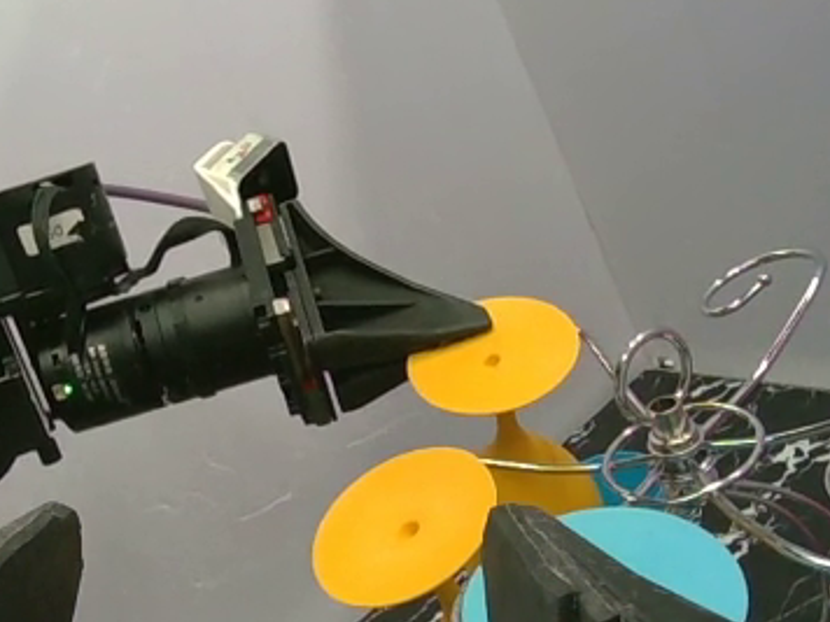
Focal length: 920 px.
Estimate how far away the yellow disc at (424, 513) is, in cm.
33.9
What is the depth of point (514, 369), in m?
0.391
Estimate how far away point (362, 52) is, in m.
0.850
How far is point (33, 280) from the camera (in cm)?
40.5
